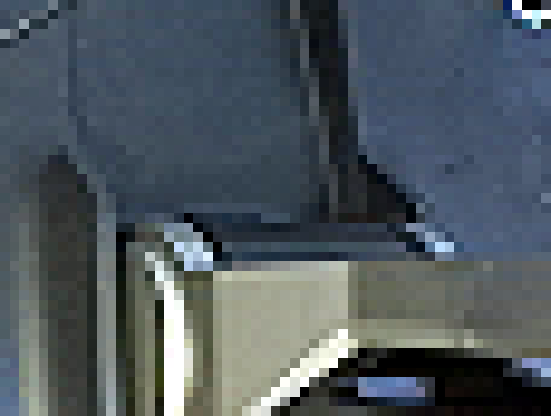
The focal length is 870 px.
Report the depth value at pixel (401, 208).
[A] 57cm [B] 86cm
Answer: A
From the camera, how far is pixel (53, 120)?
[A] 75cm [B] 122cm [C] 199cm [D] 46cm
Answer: D
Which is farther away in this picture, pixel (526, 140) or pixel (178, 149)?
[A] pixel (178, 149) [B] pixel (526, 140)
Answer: B
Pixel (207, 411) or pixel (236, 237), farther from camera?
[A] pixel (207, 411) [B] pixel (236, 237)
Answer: B
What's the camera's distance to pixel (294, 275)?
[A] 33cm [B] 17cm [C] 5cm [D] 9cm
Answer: A
